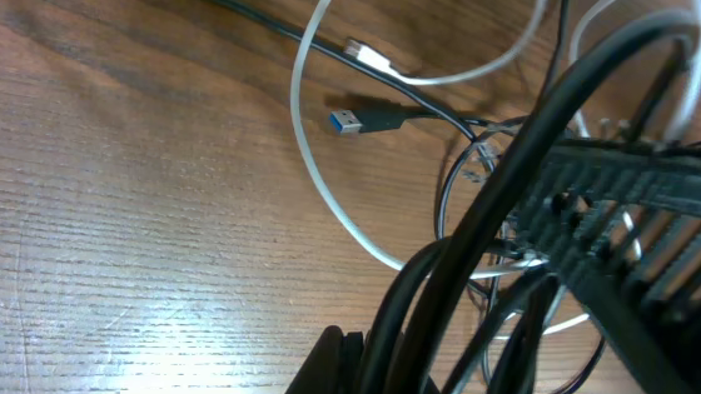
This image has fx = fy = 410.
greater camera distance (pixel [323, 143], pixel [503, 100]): pixel [503, 100]
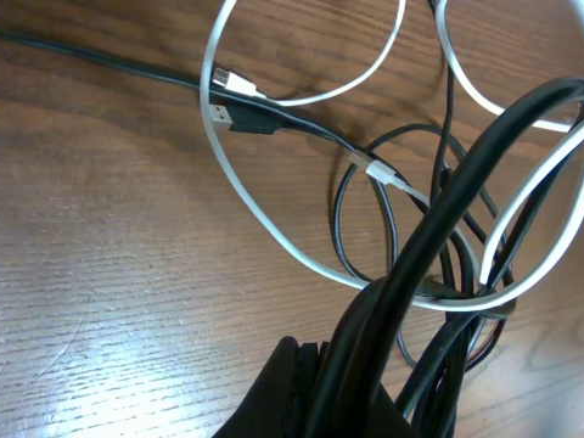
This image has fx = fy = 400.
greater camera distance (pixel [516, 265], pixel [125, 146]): pixel [516, 265]
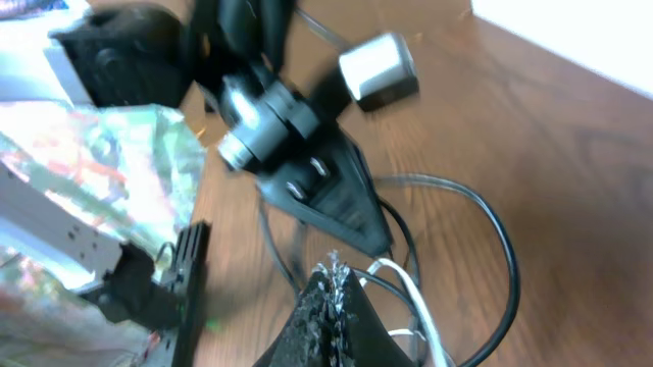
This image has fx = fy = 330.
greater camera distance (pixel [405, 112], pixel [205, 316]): pixel [405, 112]
